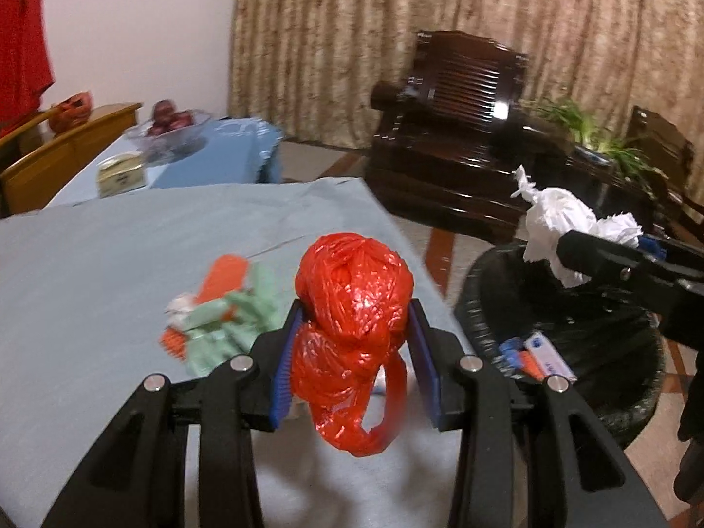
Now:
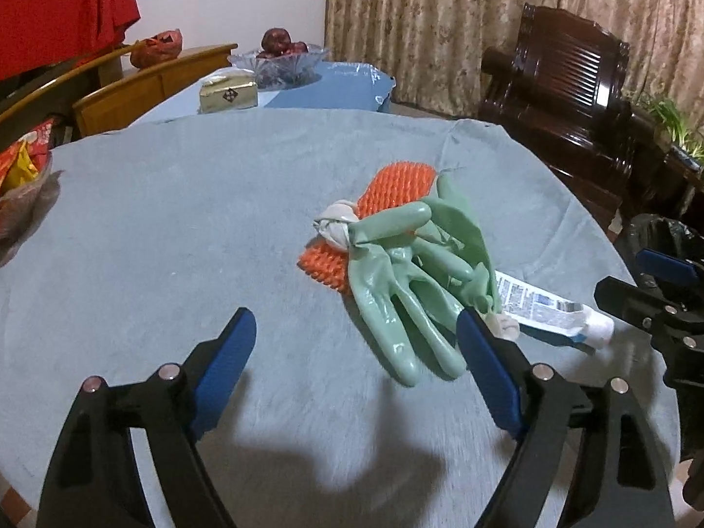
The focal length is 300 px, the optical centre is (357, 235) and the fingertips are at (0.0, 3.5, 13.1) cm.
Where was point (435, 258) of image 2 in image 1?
[235, 338]
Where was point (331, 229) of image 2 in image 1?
[174, 318]
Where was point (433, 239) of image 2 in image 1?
[242, 320]
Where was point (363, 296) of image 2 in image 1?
[193, 368]
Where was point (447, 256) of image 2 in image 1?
[242, 336]
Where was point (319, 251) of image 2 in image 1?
[172, 332]
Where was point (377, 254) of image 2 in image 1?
[200, 337]
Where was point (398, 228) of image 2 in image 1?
[210, 318]
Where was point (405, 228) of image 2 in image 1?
[215, 317]
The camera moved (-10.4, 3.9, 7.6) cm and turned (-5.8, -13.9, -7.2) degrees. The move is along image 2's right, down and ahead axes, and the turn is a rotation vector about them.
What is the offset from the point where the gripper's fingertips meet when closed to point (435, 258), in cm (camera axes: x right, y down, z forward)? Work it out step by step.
Match in image 1: (235, 338)
Lens distortion: too large to triangulate
Estimated depth ≈ 18.9 cm
Right of the camera ≈ 5.1 cm
Down from the camera ≈ 1.5 cm
Offset = (right, down, depth) - fingertips = (5.1, 1.5, 18.9) - (0.0, 3.5, 13.1) = (5.1, -2.0, 5.8) cm
Is that point where the fingertips would close? no
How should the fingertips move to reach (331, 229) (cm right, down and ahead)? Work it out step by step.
Match in image 1: (174, 318)
Lens distortion: too large to triangulate
Estimated depth ≈ 22.1 cm
Right of the camera = (x - centre x) · depth / focal length = (331 - 357) · 22.1 / 300 = -1.9 cm
Down from the camera = (y - centre y) · depth / focal length = (229 - 235) · 22.1 / 300 = -0.4 cm
Offset = (right, down, depth) - fingertips = (-1.9, -0.4, 22.1) - (0.0, 3.5, 13.1) = (-1.9, -3.9, 9.0) cm
Is that point where the fingertips would close? no
